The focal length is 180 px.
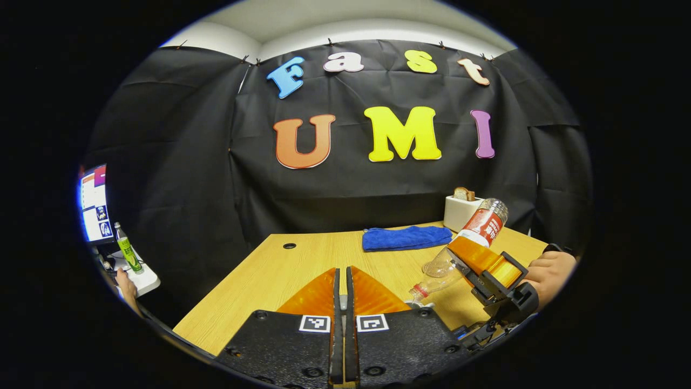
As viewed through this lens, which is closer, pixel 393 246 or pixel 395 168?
pixel 393 246

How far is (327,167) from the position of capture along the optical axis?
745 millimetres

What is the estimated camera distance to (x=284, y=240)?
2.238 ft

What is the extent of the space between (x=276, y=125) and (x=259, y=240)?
0.675 metres

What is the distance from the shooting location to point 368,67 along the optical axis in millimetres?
673

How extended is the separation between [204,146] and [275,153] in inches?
14.32

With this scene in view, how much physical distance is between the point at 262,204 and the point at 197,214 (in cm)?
33.3

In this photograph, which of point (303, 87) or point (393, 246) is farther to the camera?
point (303, 87)

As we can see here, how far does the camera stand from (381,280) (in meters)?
0.389

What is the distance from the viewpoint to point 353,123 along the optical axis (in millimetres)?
727

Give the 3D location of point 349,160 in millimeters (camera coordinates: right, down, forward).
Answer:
(22, -179, 737)

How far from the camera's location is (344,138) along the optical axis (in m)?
0.736

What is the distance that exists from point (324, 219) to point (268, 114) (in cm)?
68.2

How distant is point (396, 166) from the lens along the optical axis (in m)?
0.720

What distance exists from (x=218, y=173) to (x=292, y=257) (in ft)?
1.857

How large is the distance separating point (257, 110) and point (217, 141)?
0.948 ft

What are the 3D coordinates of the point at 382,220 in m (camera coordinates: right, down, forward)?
(0.175, 0.122, 0.760)

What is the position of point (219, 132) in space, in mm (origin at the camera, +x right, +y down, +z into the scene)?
(-617, -366, 637)

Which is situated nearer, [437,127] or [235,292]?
[235,292]

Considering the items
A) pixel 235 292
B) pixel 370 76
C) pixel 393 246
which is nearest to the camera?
pixel 235 292

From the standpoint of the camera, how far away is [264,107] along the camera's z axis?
29.27 inches

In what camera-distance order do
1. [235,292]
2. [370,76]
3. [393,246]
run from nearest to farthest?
[235,292], [393,246], [370,76]

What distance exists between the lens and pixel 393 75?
2.167 ft
